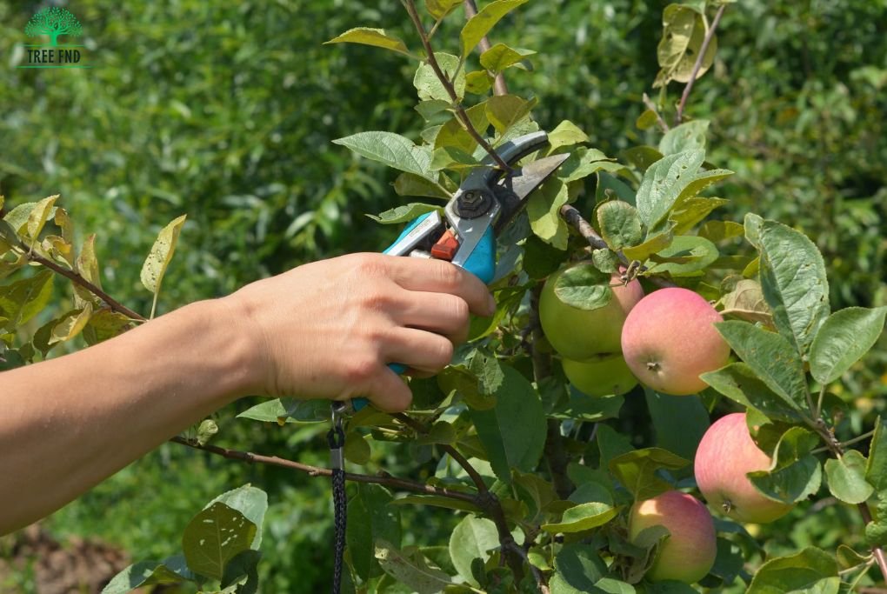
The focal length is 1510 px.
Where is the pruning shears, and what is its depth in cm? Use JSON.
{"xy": [475, 219], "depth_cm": 87.6}
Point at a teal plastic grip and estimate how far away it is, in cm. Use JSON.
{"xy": [472, 265], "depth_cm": 87.2}
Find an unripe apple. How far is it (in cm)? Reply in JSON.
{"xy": [673, 341], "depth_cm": 83.7}
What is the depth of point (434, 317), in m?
0.823
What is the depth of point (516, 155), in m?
0.894
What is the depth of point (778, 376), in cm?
80.3
